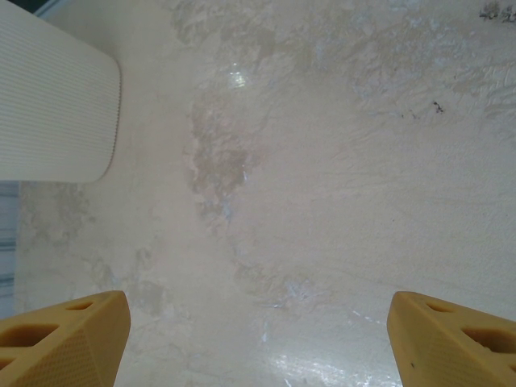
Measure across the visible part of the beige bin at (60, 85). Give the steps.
Real size ≈ 19.5 cm
Edges: (60, 31), (60, 181)
Size in the image = 181 - 31 = 150 px
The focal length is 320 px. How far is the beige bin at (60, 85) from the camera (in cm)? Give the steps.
Distance = focal length * real size / size in the image = 320 * 19.5 / 150 = 41.6 cm
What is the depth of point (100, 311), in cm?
8.0
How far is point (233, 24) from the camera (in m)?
0.357
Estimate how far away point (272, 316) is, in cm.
30.5
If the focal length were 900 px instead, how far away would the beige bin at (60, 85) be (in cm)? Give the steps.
Distance = focal length * real size / size in the image = 900 * 19.5 / 150 = 117.0 cm
